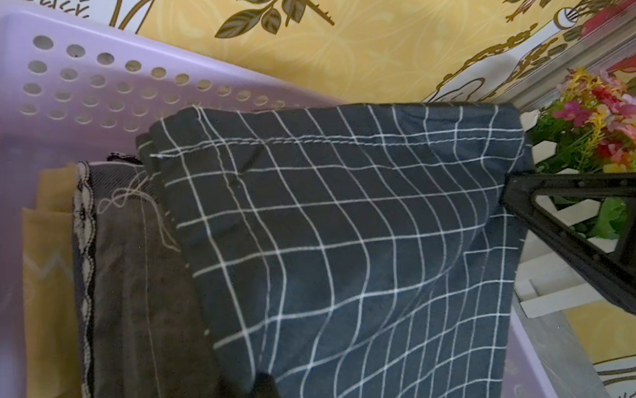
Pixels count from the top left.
Measured from the camera, the spot at (540, 387) is 30.4 cm away.
The spot at (167, 2) has a depth from the camera of 28.0 cm.
The spot at (504, 8) lies at roughly 48.3 cm from the camera.
Of the pair the spot at (217, 238) and the spot at (617, 181), the one farther out is the spot at (617, 181).
The spot at (159, 18) lies at roughly 28.9 cm from the camera.
The distance between the lens and the spot at (359, 371) is 14.6 cm.
The distance of the spot at (504, 8) from the spot at (167, 2) is about 38.4 cm.
